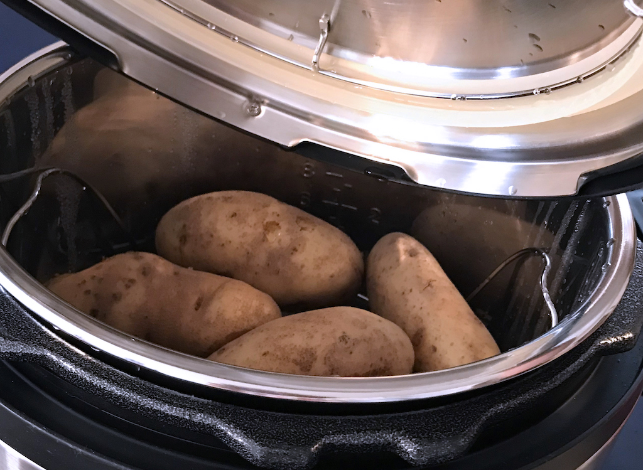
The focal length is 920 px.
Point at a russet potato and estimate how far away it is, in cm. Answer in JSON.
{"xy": [166, 302], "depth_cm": 40.4}
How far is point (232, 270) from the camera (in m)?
0.44
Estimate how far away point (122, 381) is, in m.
0.31
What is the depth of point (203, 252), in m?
0.44
